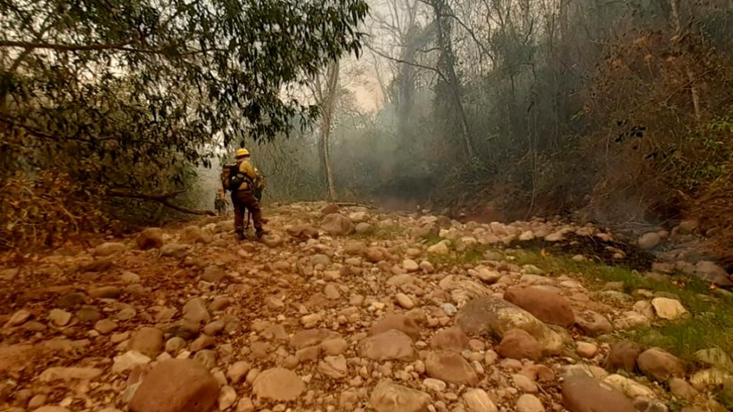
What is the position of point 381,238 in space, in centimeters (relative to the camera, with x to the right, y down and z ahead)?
(22, 50, 563)

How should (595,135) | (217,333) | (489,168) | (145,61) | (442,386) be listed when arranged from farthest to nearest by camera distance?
(489,168) > (595,135) > (145,61) > (217,333) > (442,386)

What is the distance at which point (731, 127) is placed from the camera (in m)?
3.50

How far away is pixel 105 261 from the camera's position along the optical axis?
11.5 feet

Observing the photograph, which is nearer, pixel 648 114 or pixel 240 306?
pixel 240 306

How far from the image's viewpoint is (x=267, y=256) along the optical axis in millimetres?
4445

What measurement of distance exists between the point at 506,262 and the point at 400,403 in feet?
9.87

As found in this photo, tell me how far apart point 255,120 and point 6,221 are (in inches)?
77.6

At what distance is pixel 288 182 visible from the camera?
41.4ft

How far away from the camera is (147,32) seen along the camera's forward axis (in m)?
2.88

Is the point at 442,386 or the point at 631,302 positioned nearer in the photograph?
the point at 442,386

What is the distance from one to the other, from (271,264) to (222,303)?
115cm

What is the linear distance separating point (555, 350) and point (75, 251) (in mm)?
4756

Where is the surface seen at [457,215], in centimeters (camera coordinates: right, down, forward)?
(255, 26, 1030)

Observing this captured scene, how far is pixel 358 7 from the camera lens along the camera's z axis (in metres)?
3.15

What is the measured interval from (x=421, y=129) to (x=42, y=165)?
12.4 meters

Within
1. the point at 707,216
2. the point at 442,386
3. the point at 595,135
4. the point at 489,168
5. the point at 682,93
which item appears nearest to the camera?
the point at 442,386

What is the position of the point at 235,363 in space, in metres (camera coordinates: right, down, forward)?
(-0.80, 0.96, 2.20)

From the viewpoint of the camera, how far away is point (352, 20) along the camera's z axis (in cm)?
325

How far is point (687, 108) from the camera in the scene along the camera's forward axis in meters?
5.54

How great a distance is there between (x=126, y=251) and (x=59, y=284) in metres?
1.13

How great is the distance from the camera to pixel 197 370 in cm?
185

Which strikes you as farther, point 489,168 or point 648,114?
point 489,168
